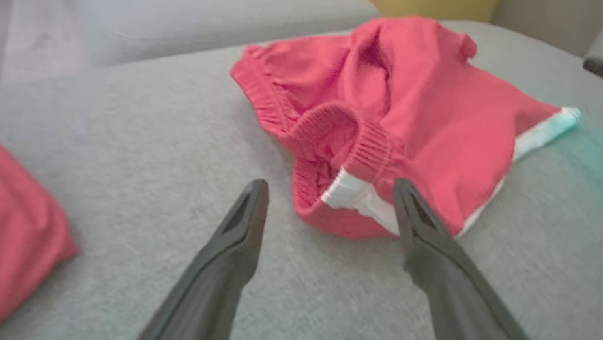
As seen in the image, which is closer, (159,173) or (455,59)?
(159,173)

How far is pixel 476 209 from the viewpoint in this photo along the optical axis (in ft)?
0.556

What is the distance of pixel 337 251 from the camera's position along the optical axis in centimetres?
16.7

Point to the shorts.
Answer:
(393,111)

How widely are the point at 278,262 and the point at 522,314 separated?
0.127 meters

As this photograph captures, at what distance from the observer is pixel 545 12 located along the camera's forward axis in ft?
2.309

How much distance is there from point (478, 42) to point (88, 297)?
1.703 feet

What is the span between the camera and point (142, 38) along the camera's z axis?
0.474m

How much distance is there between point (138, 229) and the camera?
16.7 centimetres

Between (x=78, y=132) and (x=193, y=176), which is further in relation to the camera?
(x=78, y=132)

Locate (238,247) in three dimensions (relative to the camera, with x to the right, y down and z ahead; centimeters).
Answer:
(-1.6, 2.0, 8.4)

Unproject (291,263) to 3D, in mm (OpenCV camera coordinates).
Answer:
(-5, 47, 160)

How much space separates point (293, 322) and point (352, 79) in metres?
0.143

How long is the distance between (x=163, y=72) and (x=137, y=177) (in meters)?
0.143

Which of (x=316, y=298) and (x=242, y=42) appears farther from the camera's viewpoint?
(x=242, y=42)

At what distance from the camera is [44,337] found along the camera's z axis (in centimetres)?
13.0

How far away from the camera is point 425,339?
0.462 feet

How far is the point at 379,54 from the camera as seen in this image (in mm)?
225
